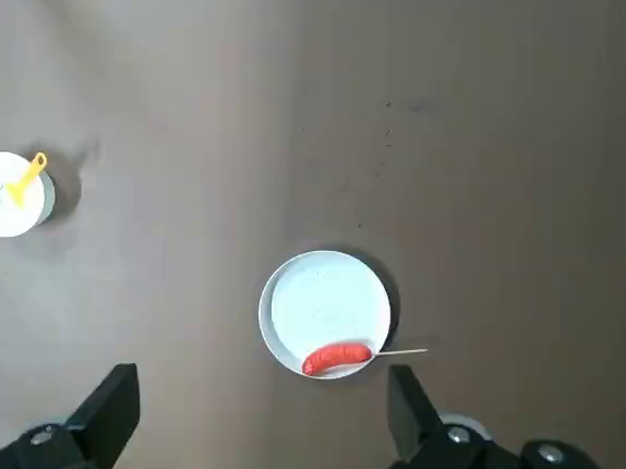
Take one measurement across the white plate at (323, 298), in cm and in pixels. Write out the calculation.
Physical size ~ 18.4 cm
Opposite edges: (259, 327), (384, 289)
Size in the image = sqrt((384 - 259)**2 + (327 - 289)**2) = 131 px
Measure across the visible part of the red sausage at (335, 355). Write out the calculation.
Physical size ~ 9.6 cm
Opposite edges: (302, 365), (368, 347)
Size in the image = sqrt((368 - 302)**2 + (365 - 347)**2) = 68 px
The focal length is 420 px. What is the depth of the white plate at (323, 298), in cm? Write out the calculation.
Depth = focal length * physical size / size in the image = 420 * 18.4 / 131 = 59.0 cm
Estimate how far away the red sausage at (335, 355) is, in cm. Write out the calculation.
Depth = focal length * physical size / size in the image = 420 * 9.6 / 68 = 59.3 cm
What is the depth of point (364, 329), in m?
0.602
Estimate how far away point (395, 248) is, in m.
0.596
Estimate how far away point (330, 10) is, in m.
0.584
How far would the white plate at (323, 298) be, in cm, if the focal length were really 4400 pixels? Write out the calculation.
Depth = focal length * physical size / size in the image = 4400 * 18.4 / 131 = 618.0 cm
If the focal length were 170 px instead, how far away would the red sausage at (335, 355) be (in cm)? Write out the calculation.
Depth = focal length * physical size / size in the image = 170 * 9.6 / 68 = 24.0 cm
